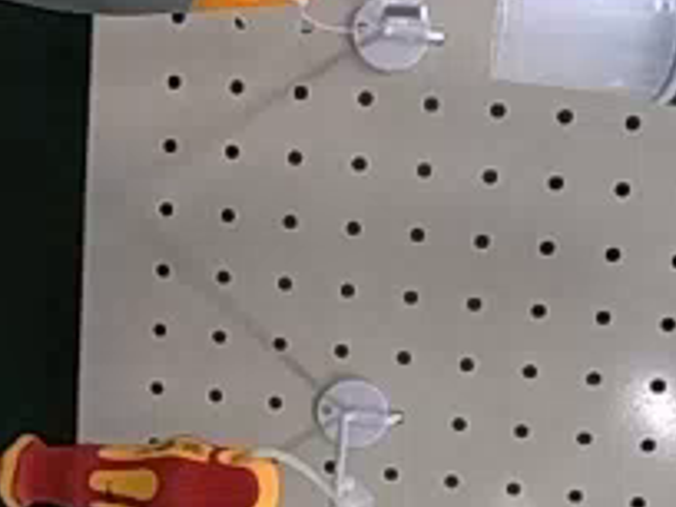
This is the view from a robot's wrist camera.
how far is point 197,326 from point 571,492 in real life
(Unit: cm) 19.3 centimeters
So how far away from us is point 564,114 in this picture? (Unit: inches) 12.4 inches
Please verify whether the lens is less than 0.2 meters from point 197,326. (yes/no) no
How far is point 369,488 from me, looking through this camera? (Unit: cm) 34.9 centimeters
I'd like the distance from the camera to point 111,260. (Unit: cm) 33.9 centimeters
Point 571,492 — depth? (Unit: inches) 13.5 inches
